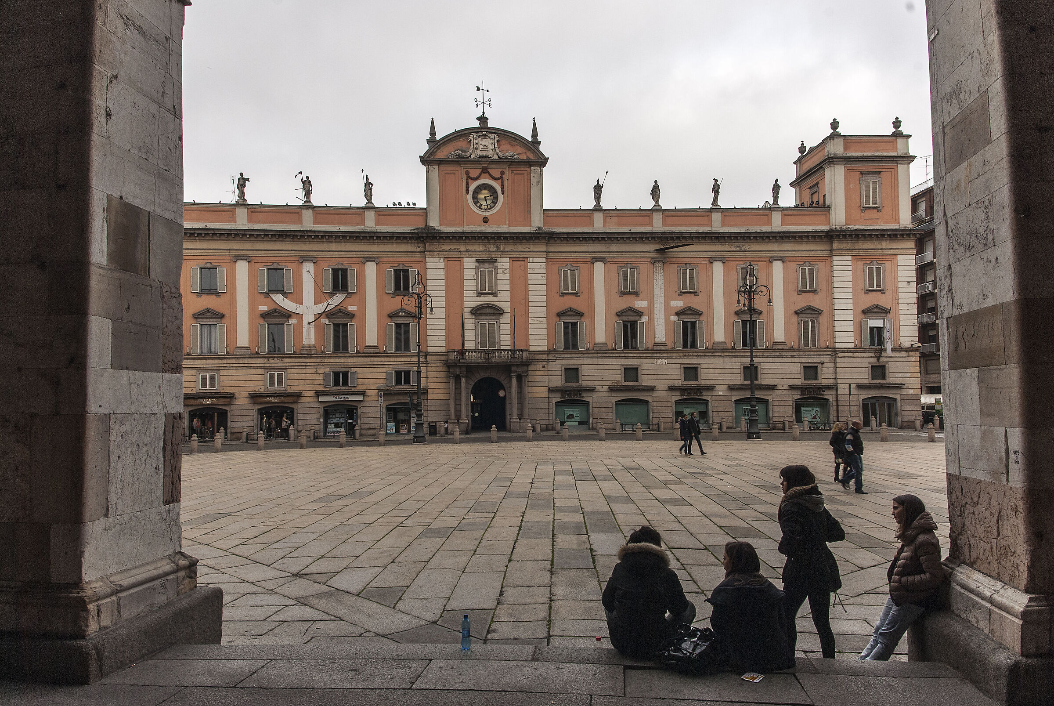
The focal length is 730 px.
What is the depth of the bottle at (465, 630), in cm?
472.0
